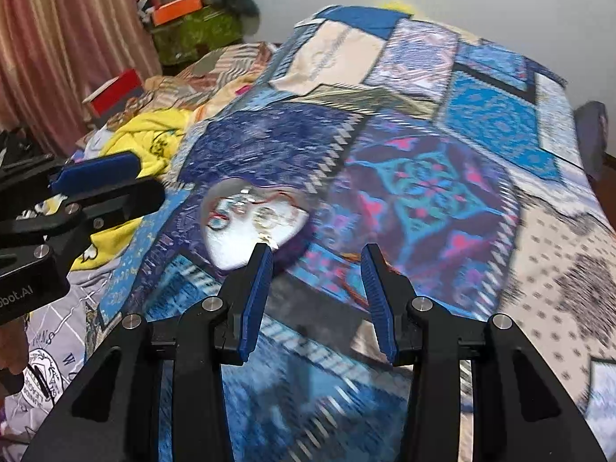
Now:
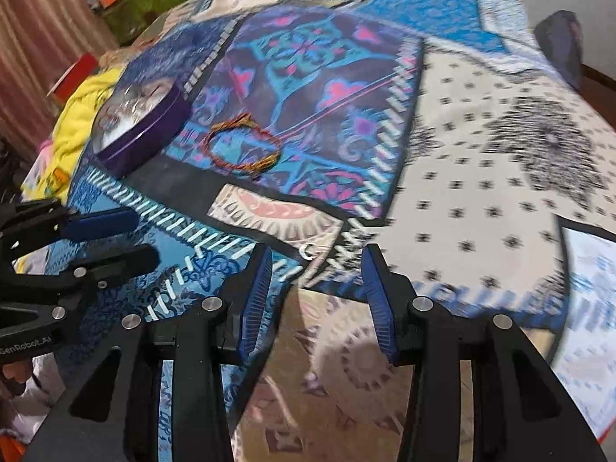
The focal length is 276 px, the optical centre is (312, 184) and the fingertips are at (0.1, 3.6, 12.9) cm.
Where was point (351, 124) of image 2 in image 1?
[464, 272]
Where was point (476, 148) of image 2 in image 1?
[549, 304]
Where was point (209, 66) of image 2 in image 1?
[328, 177]
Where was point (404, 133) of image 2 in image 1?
[500, 284]
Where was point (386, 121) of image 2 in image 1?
[489, 271]
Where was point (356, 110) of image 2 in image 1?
[469, 260]
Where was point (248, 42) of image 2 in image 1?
[372, 162]
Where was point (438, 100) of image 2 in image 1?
[528, 257]
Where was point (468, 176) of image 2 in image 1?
[543, 328]
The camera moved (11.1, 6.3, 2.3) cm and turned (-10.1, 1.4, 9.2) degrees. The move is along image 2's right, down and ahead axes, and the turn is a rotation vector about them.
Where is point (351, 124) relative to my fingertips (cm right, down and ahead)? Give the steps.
Match in image 1: (464, 272)
Lens distortion: too large to triangulate
Depth by eye ~ 19.7 cm
Right of the camera = (x - centre x) * depth / focal length = (351 - 312) * 19.7 / 276 = 2.8 cm
Down from the camera = (y - centre y) * depth / focal length = (124 - 184) * 19.7 / 276 = -4.3 cm
Offset = (right, down, depth) - fingertips = (2.8, -4.3, 19.7) - (0.1, 3.6, 12.9) = (2.7, -7.9, 6.8) cm
Between the fingers? no
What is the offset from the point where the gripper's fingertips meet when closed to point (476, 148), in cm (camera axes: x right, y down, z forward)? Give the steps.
Match in image 1: (549, 304)
Lens distortion: too large to triangulate
Depth by eye ~ 14.9 cm
Right of the camera ~ 10.2 cm
Down from the camera ~ -2.2 cm
Offset = (right, down, depth) - fingertips = (10.2, -2.2, 14.9) - (0.1, 3.6, 12.9) = (10.1, -5.8, 2.0) cm
Between the fingers? no
